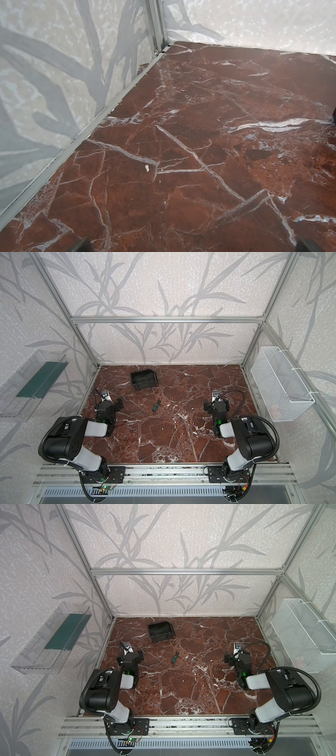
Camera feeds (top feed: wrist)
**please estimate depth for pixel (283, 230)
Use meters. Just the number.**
0.161

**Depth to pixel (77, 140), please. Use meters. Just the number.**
0.355

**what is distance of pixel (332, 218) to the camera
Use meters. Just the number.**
0.159

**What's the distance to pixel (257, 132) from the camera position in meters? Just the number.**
0.239

